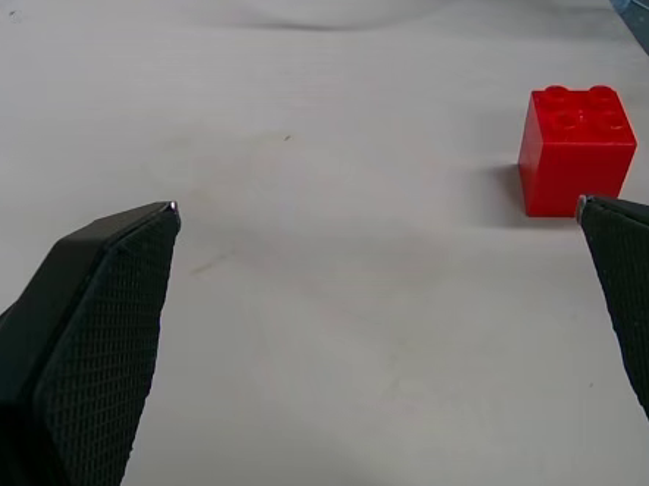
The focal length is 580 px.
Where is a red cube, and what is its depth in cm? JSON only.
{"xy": [579, 144], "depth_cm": 19.0}
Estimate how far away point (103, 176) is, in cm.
24.2
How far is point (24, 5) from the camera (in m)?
0.38
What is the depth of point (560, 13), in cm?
31.2
